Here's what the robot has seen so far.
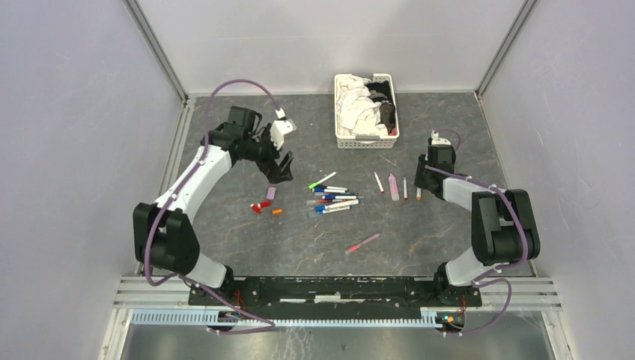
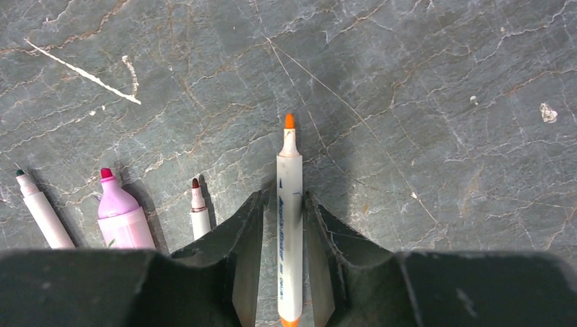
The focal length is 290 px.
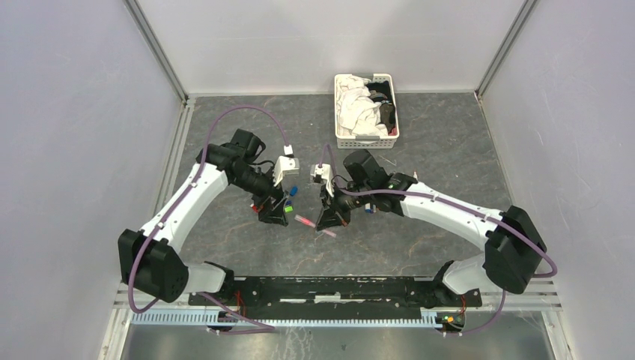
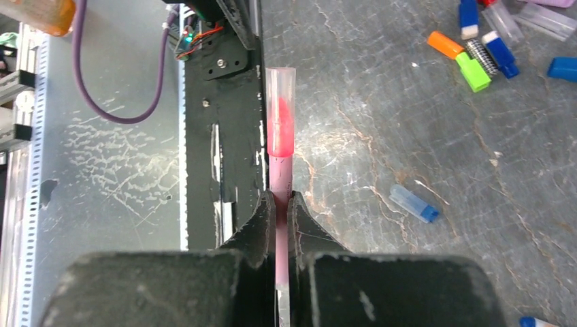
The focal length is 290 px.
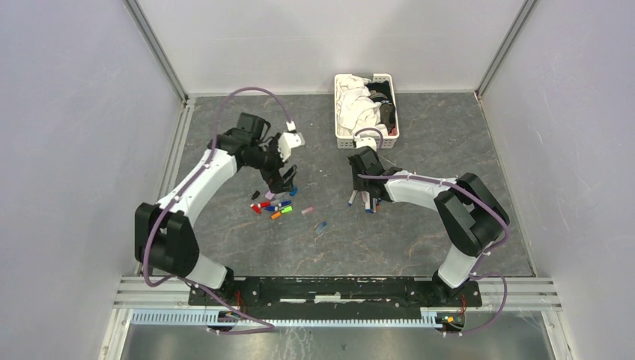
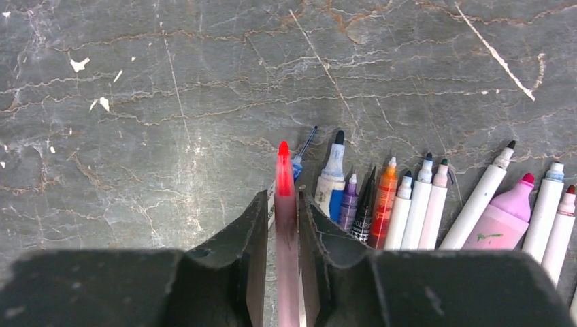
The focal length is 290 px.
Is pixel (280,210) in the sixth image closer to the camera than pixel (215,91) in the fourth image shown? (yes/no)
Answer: yes
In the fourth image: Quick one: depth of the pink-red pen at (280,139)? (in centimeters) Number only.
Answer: 13.1
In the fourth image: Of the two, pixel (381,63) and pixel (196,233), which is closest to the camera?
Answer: pixel (381,63)
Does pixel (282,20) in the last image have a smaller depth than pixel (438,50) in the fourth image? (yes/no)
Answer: yes
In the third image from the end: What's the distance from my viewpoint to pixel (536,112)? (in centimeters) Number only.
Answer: 23.1
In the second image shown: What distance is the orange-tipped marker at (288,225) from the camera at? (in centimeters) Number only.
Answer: 14.4
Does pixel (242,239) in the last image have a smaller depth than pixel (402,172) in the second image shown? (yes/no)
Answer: yes
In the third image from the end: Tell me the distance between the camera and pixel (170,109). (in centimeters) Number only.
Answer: 40.3
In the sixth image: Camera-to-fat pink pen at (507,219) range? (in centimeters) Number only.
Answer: 15.7
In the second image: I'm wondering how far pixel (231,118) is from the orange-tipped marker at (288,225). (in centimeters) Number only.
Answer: 6.1
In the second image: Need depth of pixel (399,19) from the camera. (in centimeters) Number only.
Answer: 13.5
